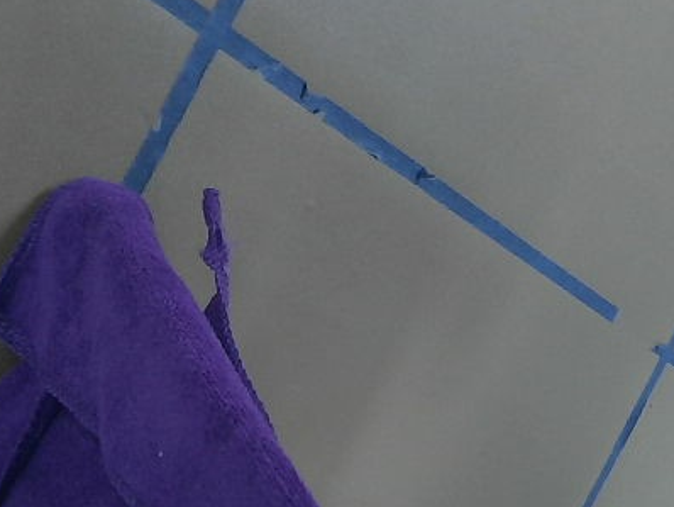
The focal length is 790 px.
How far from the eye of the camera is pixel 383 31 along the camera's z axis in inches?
14.68

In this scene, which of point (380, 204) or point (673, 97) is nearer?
point (380, 204)

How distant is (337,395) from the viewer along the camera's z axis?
1.343ft

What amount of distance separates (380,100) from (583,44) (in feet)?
0.456

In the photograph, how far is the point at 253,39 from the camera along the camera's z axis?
339 millimetres

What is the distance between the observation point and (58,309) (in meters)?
0.276

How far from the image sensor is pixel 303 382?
0.395 meters

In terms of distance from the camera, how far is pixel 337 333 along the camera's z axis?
1.311 ft

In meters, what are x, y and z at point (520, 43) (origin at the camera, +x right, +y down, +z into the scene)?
(0.096, -0.110, 0.420)

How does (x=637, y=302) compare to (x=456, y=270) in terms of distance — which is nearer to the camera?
(x=456, y=270)

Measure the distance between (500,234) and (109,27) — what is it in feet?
0.783

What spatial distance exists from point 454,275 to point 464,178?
0.053 m

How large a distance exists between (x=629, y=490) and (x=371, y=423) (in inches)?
10.38

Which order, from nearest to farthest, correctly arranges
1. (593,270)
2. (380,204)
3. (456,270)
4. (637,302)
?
(380,204) → (456,270) → (593,270) → (637,302)

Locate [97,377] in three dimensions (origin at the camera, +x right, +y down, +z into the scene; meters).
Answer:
(-0.076, 0.039, 0.246)

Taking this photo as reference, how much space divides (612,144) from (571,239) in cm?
6.1

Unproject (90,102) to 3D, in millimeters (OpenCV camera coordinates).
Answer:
(-96, -58, 309)

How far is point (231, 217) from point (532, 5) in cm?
19.8

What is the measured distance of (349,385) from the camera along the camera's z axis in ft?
1.351

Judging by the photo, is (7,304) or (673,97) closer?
(7,304)

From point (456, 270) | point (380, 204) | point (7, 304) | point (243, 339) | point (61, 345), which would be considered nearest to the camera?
point (61, 345)

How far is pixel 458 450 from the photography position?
469 millimetres

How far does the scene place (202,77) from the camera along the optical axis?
0.331m
